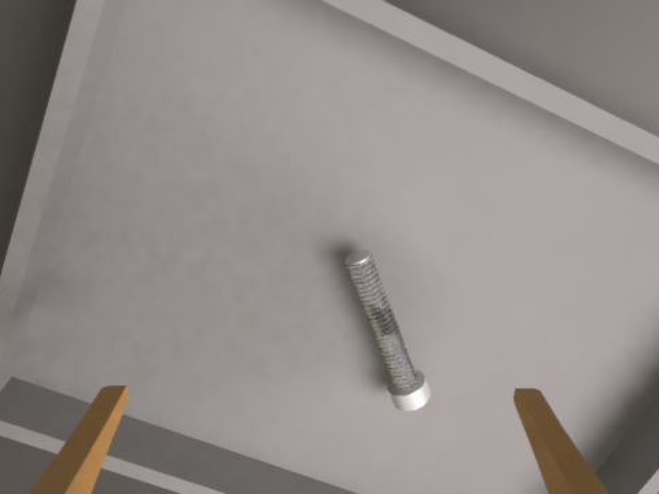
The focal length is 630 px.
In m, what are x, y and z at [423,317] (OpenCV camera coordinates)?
(0.029, 0.022, 0.196)

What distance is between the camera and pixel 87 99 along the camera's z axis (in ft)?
0.519

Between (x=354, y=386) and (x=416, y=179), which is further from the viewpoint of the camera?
(x=354, y=386)

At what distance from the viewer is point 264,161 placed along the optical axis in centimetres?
17.5

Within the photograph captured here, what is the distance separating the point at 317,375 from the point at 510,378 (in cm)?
6.2

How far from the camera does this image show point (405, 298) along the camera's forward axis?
0.193 m

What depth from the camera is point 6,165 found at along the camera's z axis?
0.177 m

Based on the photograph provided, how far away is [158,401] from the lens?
20.7 centimetres

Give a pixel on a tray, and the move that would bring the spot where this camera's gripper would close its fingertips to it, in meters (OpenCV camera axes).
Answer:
[320, 161], offset (0.000, -0.062, 0.010)

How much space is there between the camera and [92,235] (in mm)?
183

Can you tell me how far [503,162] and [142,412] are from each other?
0.456 feet

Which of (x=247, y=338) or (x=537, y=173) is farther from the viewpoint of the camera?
(x=247, y=338)

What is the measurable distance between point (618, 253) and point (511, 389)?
0.181ft

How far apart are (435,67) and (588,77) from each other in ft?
0.138

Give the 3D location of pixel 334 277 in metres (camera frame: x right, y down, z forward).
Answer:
(0.001, 0.009, 0.190)

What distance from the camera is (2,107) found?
171 mm

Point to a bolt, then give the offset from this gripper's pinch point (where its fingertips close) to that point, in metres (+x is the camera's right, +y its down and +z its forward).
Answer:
(387,334), offset (0.019, -0.012, 0.022)

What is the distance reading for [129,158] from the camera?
17.4 cm
